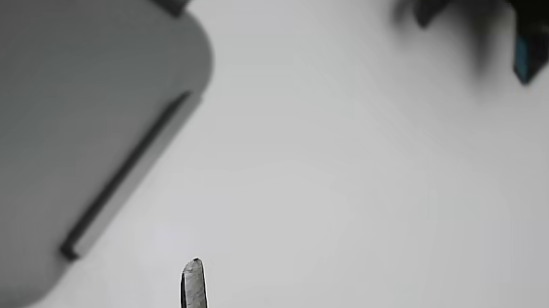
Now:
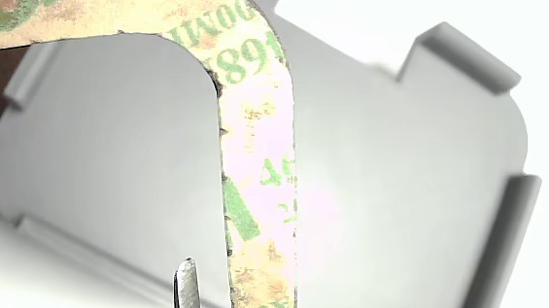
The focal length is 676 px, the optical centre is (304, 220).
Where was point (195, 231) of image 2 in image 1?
out of view
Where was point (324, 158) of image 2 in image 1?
out of view
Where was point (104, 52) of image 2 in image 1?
out of view
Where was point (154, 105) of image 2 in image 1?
out of view
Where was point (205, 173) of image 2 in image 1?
out of view
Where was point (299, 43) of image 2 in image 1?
out of view
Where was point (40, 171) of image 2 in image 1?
out of view
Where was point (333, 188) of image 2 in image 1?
out of view
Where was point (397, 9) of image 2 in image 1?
out of view
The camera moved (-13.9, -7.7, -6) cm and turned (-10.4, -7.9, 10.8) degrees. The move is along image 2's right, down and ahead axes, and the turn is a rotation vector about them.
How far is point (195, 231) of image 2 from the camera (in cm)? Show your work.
Same point in image 1: out of view, so can't triangulate
Depth ≈ 30.3 cm
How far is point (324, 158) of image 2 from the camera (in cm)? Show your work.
Same point in image 1: out of view, so can't triangulate
Depth ≈ 31.8 cm
